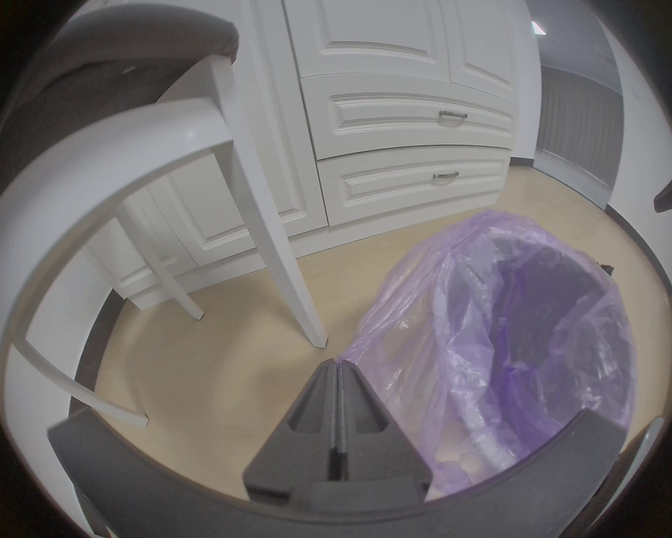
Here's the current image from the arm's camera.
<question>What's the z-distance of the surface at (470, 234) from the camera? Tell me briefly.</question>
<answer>126 mm or so.</answer>
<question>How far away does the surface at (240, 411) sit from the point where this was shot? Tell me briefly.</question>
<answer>It's 263 mm away.</answer>
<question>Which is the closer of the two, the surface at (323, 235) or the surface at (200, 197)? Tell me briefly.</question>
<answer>The surface at (200, 197), by the look of it.</answer>
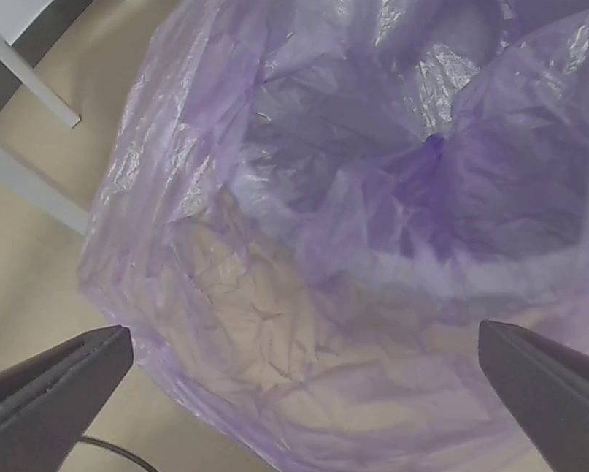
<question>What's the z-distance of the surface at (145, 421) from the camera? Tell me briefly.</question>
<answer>374 mm or so.</answer>
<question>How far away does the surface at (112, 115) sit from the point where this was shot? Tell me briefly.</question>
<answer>It's 619 mm away.</answer>
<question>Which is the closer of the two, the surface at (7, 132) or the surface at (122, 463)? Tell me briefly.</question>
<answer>The surface at (122, 463), by the look of it.</answer>
